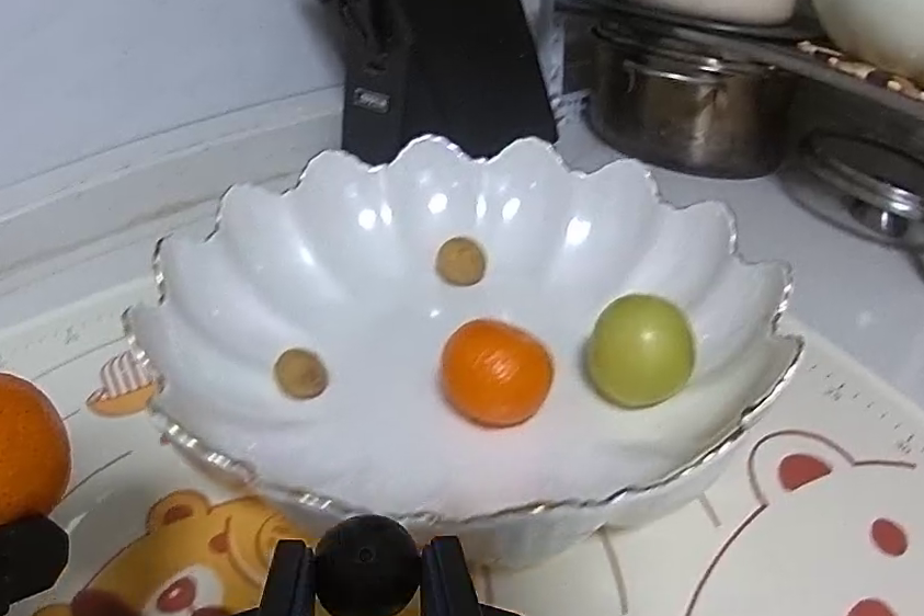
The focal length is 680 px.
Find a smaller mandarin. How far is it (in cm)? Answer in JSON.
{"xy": [494, 373], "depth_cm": 26.3}
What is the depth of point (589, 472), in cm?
25.8
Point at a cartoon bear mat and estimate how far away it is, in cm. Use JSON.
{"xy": [903, 613], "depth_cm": 19.1}
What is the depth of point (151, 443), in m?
0.31
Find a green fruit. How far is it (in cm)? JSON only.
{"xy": [639, 349], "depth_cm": 26.2}
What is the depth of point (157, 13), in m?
0.43
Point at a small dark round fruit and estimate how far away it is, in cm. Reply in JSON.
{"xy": [369, 568], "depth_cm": 11.7}
